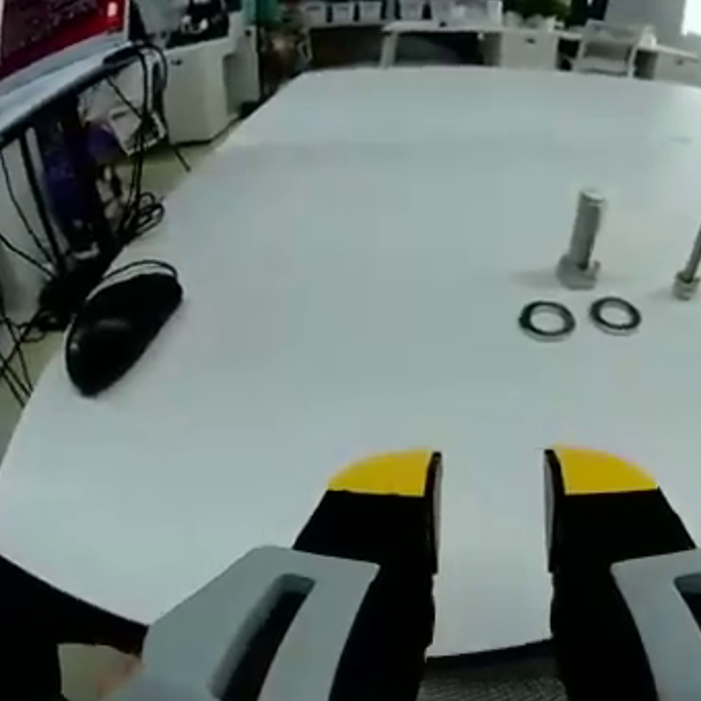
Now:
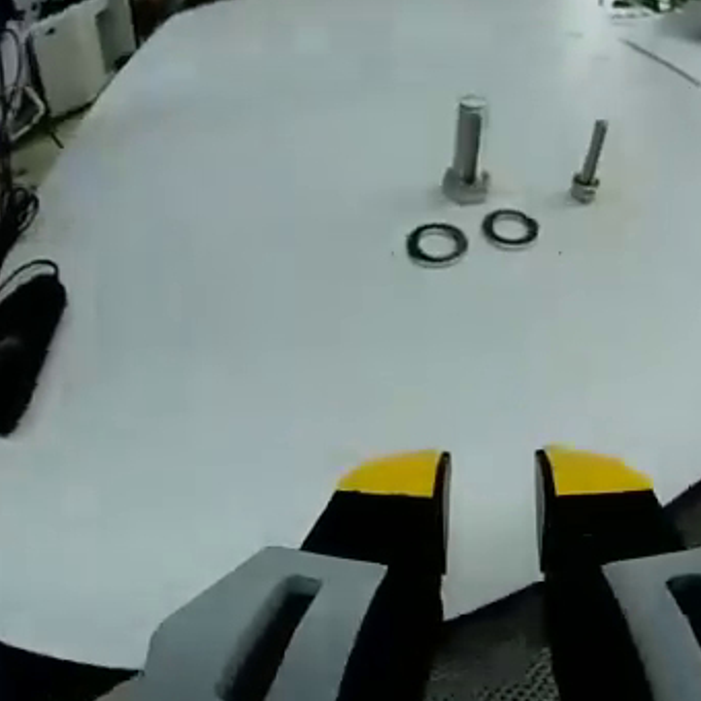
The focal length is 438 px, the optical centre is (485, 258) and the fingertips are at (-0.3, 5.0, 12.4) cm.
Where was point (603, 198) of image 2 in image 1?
out of view
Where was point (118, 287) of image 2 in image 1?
[230, 300]
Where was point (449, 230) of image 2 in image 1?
[559, 310]
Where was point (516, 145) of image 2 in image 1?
[627, 238]
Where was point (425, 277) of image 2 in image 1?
[532, 349]
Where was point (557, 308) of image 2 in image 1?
[649, 391]
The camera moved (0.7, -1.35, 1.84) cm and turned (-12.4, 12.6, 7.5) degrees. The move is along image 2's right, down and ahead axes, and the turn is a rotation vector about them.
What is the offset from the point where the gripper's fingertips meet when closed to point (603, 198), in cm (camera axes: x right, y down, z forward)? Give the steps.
In image 1: out of view, so can't triangulate
Depth ≈ 30.8 cm
Right of the camera ≈ 8.5 cm
Down from the camera ≈ -4.3 cm
From the fingertips = (right, down, depth) − fingertips = (8.5, -4.3, 30.8) − (-0.3, 5.0, 12.4) = (8.8, -9.3, 18.4) cm
Between the fingers? no
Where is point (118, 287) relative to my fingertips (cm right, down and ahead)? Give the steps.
In image 1: (230, 300)
Lens distortion: too large to triangulate
Depth ≈ 20.5 cm
Right of the camera ≈ -23.3 cm
Down from the camera ≈ 1.8 cm
From the fingertips = (right, down, depth) − fingertips = (-23.3, 1.8, 20.5) − (-0.3, 5.0, 12.4) = (-23.0, -3.2, 8.1) cm
Between the fingers? no
